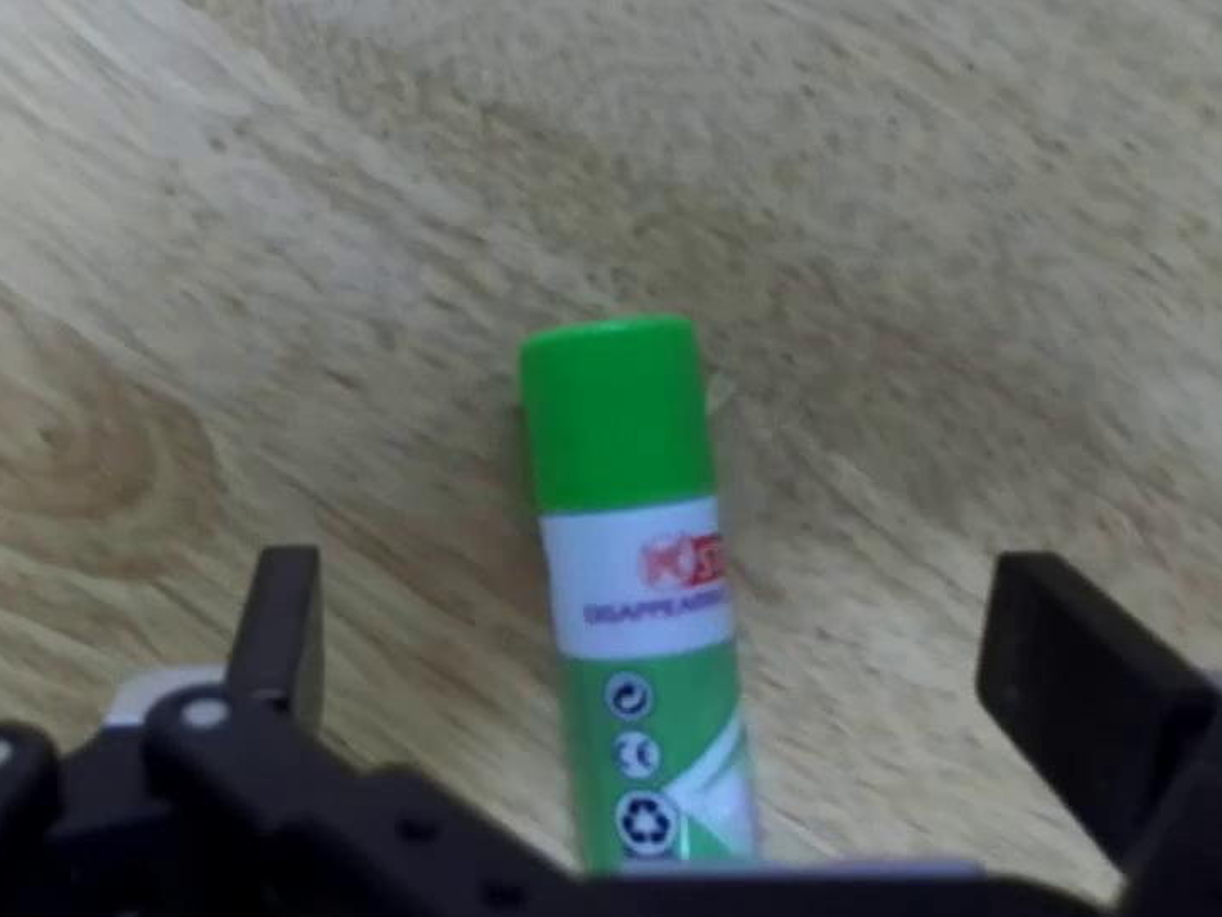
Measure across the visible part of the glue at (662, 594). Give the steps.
Real size ≈ 2.4 cm
Opposite edges: (551, 608), (728, 586)
Size in the image = √((728 - 551)² + (608 - 586)²) = 178 px
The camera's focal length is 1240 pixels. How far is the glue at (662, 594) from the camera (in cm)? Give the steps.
Depth = focal length · real size / size in the image = 1240 · 2.4 / 178 = 16.7 cm
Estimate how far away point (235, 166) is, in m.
0.188
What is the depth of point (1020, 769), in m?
0.194
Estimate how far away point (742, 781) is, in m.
0.171
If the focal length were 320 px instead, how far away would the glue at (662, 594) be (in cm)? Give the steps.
Depth = focal length · real size / size in the image = 320 · 2.4 / 178 = 4.3 cm
